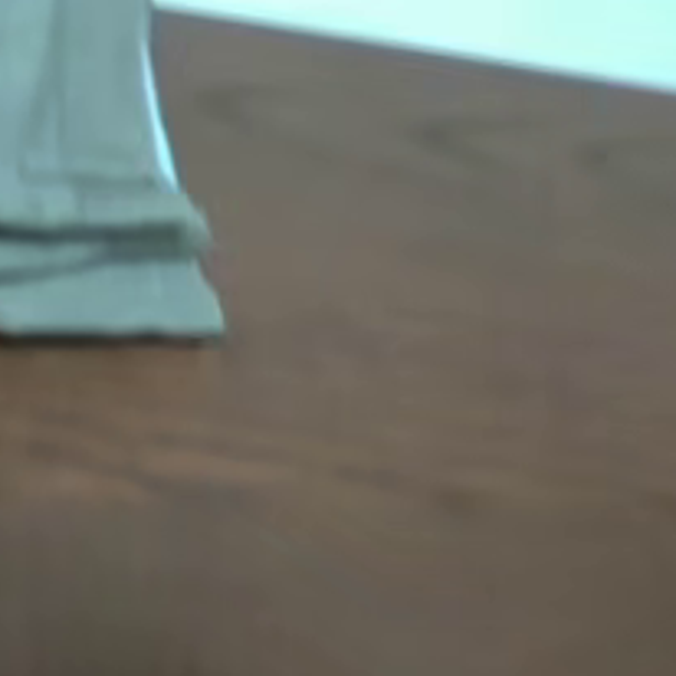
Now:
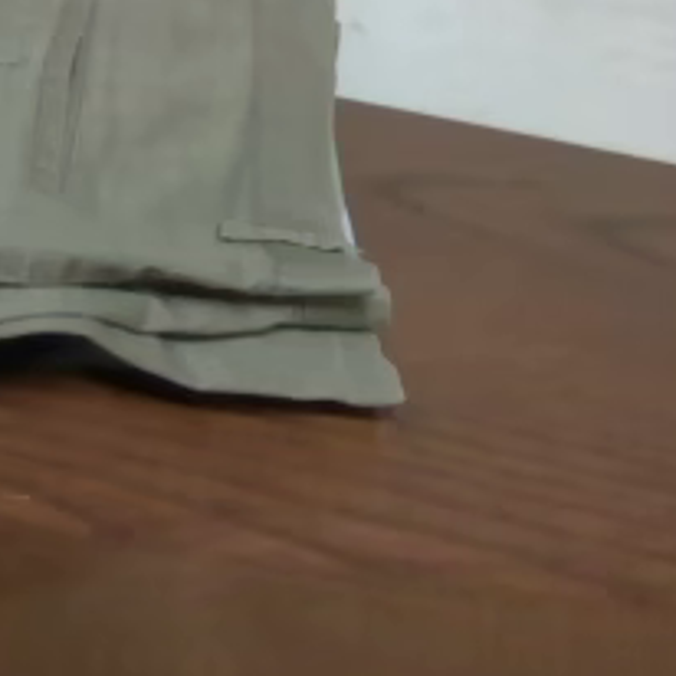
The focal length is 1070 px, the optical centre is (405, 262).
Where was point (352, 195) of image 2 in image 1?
[169, 116]
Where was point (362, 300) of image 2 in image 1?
[177, 229]
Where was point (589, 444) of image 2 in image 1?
[412, 355]
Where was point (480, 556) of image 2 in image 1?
[301, 474]
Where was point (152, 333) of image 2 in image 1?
out of view
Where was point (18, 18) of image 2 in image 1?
out of view
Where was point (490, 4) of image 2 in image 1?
out of view
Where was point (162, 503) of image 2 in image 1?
out of view
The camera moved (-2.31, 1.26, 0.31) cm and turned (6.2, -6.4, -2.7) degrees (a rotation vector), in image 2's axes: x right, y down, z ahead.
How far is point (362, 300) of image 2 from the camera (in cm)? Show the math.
Match in image 1: (177, 229)
Lens distortion: small
Corrected for the turn = (177, 229) rotated by (-6.2, 6.4, 2.7) degrees = (298, 337)
Shift in x = 298 - 362 = -64 px
Pixels from centre = 298 - 405 = -107 px
Depth = (focal length * move right - pixels from centre * move ahead) / shift = (1070 * (-2.31) - (-107) * 0.31) / (-64) = (-2471.7 - (-33.17)) / (-64) = -2438.53 / (-64) = 38.1 cm
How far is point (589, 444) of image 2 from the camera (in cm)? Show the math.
Match in image 1: (412, 355)
Lens distortion: small
Corrected for the turn = (412, 355) rotated by (-6.2, 6.4, 2.7) degrees = (526, 477)
Shift in x = 526 - 589 = -63 px
Pixels from centre = 526 - 405 = 121 px
Depth = (focal length * move right - pixels from centre * move ahead) / shift = (1070 * (-2.31) - 121 * 0.31) / (-63) = (-2471.7 - 37.51) / (-63) = -2509.21 / (-63) = 39.8 cm
